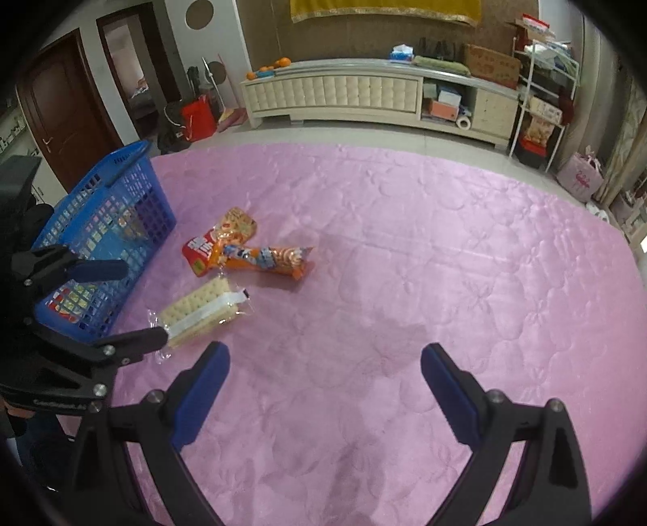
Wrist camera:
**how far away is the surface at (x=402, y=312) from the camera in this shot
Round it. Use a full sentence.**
The distance from the camera to the surface at (x=402, y=312) is 8 inches.

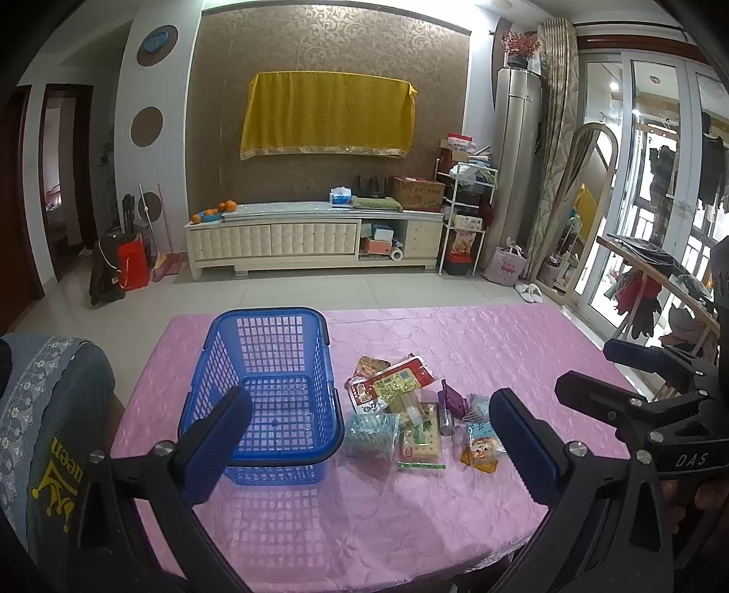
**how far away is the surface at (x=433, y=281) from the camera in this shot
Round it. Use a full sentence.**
The distance from the camera to the surface at (x=433, y=281) is 74 inches.

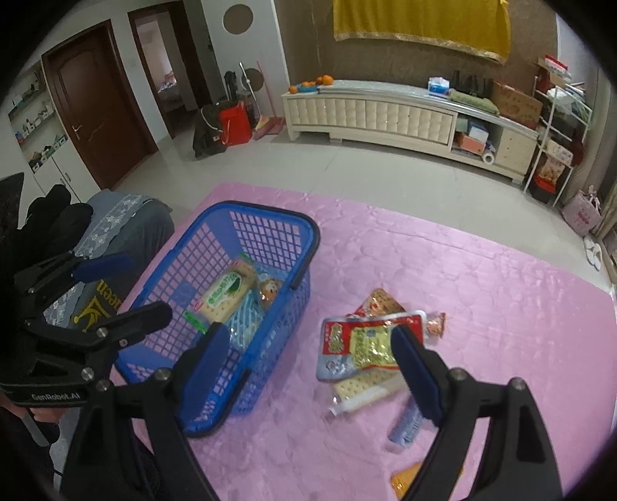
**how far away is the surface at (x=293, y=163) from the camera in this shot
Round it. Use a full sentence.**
The distance from the camera to the surface at (x=293, y=163) is 55 inches.

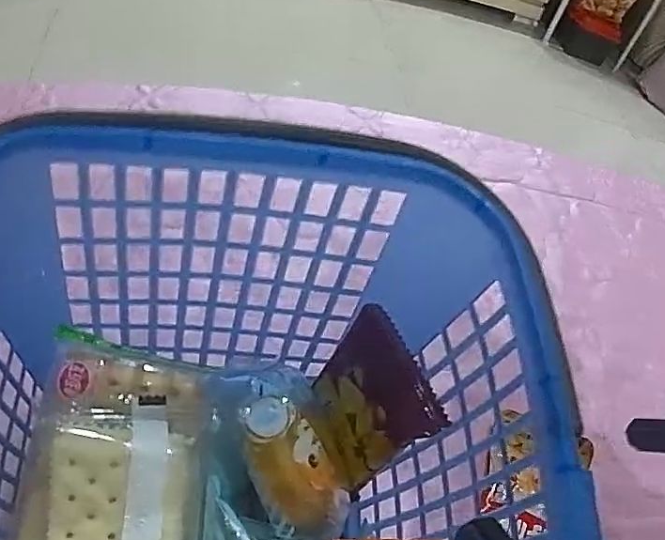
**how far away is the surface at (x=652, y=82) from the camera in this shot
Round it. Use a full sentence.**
The distance from the camera to the surface at (x=652, y=82) is 62 inches.

